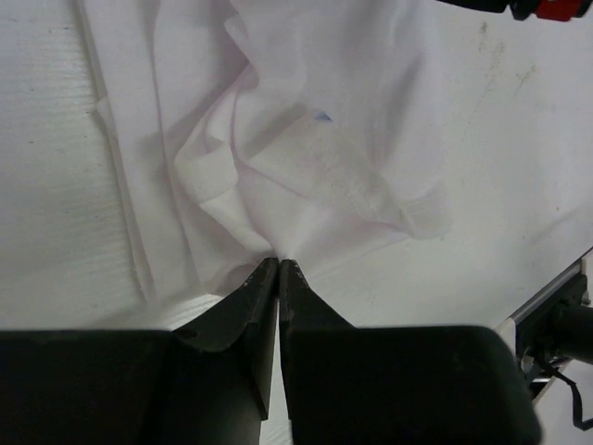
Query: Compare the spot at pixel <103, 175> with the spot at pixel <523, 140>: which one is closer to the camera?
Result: The spot at pixel <103, 175>
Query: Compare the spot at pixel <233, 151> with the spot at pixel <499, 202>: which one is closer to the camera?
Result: The spot at pixel <233, 151>
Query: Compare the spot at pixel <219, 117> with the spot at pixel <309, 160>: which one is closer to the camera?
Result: The spot at pixel <219, 117>
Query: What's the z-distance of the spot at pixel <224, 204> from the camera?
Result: About 6.5 inches
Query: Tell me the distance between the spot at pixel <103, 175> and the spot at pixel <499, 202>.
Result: About 12.9 inches
